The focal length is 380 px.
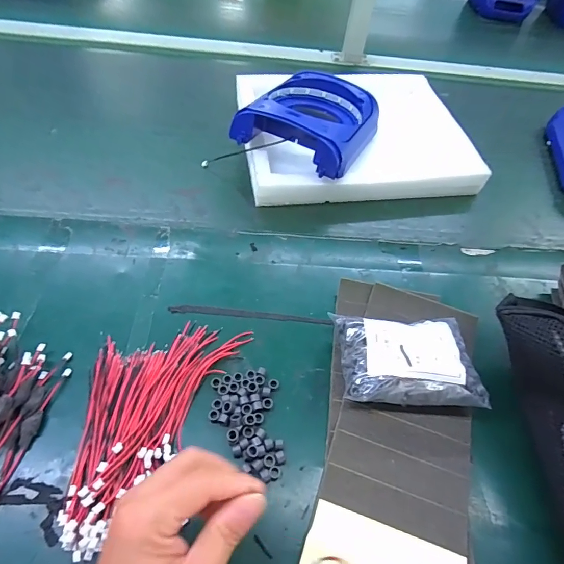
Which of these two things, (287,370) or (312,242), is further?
(312,242)

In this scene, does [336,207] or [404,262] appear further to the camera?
[336,207]

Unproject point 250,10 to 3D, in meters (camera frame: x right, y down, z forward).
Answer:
(-0.101, -0.862, 1.219)

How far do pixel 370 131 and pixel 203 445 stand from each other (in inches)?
18.96

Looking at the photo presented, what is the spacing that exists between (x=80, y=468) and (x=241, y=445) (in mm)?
134

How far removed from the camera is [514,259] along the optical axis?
50.4cm

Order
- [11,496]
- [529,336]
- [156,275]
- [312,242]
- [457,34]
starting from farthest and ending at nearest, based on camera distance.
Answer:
1. [457,34]
2. [312,242]
3. [156,275]
4. [529,336]
5. [11,496]

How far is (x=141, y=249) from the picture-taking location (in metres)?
0.473

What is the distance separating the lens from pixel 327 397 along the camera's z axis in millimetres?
378

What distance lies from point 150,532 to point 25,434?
0.197 m

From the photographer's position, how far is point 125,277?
0.444 metres

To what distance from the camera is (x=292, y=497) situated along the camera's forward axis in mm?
323

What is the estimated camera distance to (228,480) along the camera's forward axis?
236 millimetres

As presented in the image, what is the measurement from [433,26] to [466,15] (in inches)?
3.45

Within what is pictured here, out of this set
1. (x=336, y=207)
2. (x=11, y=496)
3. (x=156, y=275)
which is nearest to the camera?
(x=11, y=496)

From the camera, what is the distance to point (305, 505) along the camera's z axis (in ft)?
1.049

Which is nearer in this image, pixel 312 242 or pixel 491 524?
pixel 491 524

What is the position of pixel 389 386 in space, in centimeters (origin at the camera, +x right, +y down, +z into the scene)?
(9.6, 9.4, 34.5)

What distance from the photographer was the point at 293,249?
49.2 centimetres

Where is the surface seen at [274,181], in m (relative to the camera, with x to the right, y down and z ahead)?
(-0.010, -0.134, 0.512)

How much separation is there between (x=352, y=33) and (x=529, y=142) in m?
0.391

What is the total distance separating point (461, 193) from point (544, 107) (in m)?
0.374

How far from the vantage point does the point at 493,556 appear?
12.17 inches
